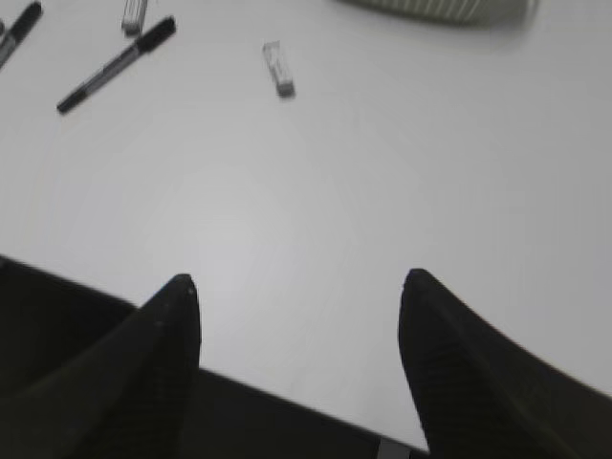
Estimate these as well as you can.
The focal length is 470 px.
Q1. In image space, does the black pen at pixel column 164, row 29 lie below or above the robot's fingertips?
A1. above

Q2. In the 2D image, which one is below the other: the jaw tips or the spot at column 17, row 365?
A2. the spot at column 17, row 365

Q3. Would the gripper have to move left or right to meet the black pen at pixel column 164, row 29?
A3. left

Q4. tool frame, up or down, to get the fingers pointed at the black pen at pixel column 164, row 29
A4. up

